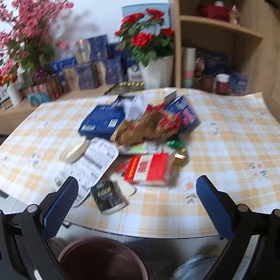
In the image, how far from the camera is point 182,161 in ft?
1.005

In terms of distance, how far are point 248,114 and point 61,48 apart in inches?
49.94

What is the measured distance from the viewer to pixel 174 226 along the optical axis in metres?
0.219

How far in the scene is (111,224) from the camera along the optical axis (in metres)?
0.228

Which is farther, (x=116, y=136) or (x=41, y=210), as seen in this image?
(x=116, y=136)

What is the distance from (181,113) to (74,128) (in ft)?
1.145

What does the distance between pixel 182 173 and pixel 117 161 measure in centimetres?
15.2

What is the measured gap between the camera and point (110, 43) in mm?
735

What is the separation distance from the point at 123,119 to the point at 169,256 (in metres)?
0.638

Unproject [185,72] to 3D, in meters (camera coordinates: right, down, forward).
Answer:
(0.209, -0.303, 0.595)

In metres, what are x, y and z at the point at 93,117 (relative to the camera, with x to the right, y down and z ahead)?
(-0.143, -0.068, 0.431)

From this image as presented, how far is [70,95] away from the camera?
2.677 ft

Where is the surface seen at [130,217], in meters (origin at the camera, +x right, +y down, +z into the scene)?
(-0.016, 0.140, 0.238)

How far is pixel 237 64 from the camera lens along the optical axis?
0.668 m

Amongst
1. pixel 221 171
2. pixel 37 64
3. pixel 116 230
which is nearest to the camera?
pixel 116 230

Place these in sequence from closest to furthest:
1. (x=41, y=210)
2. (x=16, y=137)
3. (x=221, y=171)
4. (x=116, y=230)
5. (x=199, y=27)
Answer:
(x=41, y=210)
(x=116, y=230)
(x=221, y=171)
(x=16, y=137)
(x=199, y=27)

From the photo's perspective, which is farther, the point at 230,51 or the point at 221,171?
the point at 230,51

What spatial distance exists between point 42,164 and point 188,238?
0.401m

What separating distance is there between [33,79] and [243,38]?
1.446 metres

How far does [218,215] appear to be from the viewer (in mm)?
73

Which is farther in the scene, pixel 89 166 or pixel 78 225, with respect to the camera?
pixel 89 166

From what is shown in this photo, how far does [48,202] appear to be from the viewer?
71 mm

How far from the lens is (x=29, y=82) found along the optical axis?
2.879 feet
